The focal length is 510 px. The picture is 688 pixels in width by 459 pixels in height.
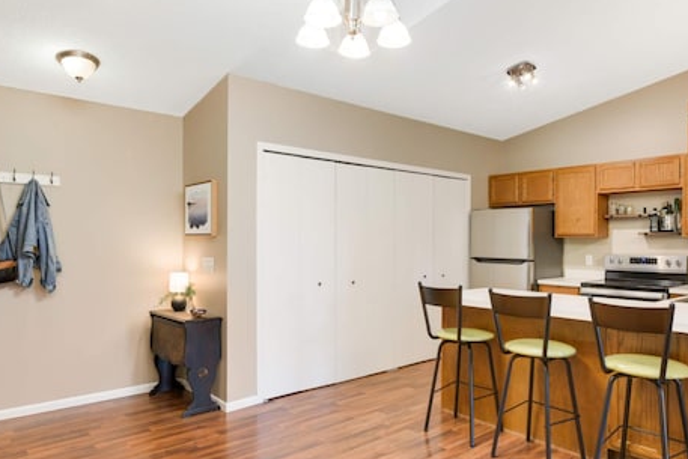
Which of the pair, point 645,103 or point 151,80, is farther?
point 645,103

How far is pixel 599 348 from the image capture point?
2.39m

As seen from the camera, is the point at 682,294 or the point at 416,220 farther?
the point at 416,220

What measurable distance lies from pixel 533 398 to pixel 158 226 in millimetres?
3221

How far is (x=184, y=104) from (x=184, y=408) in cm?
244

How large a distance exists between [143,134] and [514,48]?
309cm

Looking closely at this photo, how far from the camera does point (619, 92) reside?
4.89 m

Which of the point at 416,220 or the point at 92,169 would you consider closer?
the point at 92,169

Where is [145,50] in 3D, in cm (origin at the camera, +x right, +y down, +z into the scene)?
(-134, -121, 351)

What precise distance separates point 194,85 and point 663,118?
13.9 feet

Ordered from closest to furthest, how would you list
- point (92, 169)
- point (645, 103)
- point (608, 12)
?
point (608, 12), point (92, 169), point (645, 103)

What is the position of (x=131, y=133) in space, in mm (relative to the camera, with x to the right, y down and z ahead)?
(-1736, -789, 4248)

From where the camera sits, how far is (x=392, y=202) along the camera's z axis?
16.1 feet

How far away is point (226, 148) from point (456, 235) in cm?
280

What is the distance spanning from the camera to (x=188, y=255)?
4384mm

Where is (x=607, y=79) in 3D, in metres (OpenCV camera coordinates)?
(2.42, -1.38, 4.56)

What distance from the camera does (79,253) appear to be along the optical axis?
4.01 meters

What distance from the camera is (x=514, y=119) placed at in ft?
17.7

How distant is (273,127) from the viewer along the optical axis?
4074mm

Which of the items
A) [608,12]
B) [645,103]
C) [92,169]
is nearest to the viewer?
[608,12]

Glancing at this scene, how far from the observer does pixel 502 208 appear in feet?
19.2

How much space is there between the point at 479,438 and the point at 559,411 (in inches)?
20.7

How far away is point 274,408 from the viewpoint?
3.84 metres
